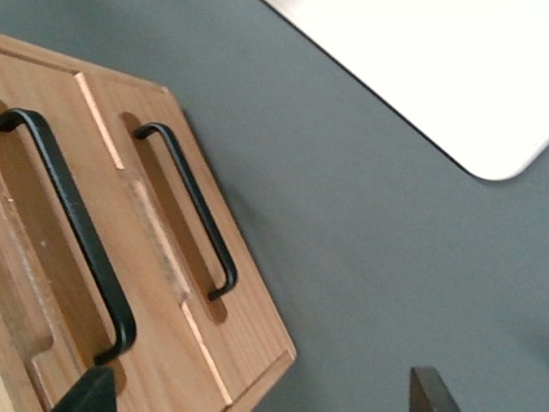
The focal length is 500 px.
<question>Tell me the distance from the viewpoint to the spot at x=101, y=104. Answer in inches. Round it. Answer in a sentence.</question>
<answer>Measured from the camera, the spot at x=101, y=104 is 17 in away.</answer>
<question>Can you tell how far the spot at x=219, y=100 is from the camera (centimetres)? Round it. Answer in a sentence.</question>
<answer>The z-distance from the camera to the spot at x=219, y=100 is 57 cm.</answer>
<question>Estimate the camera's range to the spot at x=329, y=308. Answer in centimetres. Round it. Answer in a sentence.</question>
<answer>The camera sees the spot at x=329, y=308 at a depth of 54 cm.</answer>
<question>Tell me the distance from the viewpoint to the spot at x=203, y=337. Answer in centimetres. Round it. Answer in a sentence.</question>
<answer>The depth of the spot at x=203, y=337 is 41 cm.</answer>
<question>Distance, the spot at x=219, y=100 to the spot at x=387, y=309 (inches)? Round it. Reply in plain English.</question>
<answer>Straight-line distance, the spot at x=219, y=100 to the spot at x=387, y=309: 12 in.</answer>
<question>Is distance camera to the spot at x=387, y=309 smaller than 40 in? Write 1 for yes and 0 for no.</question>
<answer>1</answer>
